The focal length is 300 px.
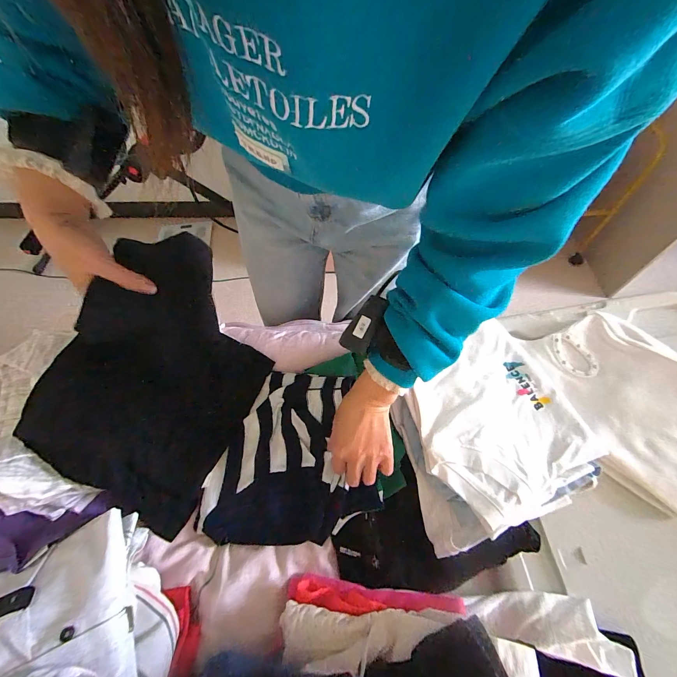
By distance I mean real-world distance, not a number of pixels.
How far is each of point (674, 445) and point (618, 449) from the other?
0.222 feet

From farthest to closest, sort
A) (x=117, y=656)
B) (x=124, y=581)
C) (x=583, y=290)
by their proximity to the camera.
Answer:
(x=583, y=290) > (x=124, y=581) > (x=117, y=656)

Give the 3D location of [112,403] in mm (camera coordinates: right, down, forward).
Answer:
(-306, 88, 411)

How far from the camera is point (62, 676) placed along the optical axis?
269mm

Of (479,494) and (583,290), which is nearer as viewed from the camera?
(479,494)

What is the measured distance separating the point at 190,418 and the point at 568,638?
514mm

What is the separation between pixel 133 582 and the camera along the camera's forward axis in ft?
1.109

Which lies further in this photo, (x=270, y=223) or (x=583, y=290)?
(x=583, y=290)

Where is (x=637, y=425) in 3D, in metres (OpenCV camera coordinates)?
(0.397, 0.115, 0.403)

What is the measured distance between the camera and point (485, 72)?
5.73 inches

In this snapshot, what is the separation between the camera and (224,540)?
1.302ft

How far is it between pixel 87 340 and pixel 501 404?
0.573 m

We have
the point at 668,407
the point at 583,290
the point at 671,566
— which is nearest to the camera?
the point at 671,566

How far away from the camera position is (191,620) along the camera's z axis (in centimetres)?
35.8

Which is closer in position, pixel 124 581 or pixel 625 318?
pixel 124 581

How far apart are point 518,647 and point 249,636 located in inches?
11.20

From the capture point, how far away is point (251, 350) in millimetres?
517

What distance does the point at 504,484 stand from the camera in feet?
1.186

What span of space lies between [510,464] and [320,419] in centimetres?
25.1

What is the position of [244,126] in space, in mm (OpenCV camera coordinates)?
(-66, -150, 214)

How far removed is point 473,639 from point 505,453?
194 millimetres

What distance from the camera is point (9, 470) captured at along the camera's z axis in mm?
364

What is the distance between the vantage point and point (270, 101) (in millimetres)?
177
